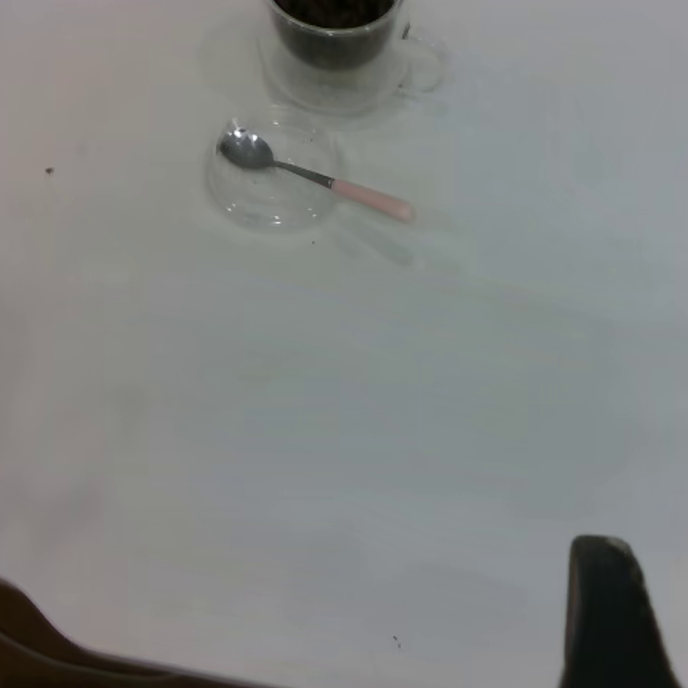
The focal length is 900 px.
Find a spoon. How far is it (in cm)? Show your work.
Position in the image: (241, 145)
Edges: (220, 138), (408, 223)
Size in the image = sqrt((408 - 220)^2 + (223 - 138)^2) = 206 px
True size: about 13.1 cm
Distance = focal length * true size / size in the image = 900 * 13.1 / 206 = 57.2 cm
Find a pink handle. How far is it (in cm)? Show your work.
Position in the image: (395, 207)
Edges: (333, 183), (413, 215)
Size in the image = sqrt((413 - 333)^2 + (215 - 183)^2) = 86 px
True size: about 5.5 cm
Distance = focal length * true size / size in the image = 900 * 5.5 / 86 = 57.6 cm
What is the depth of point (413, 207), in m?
0.569
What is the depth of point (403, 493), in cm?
48.0
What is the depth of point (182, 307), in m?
0.520
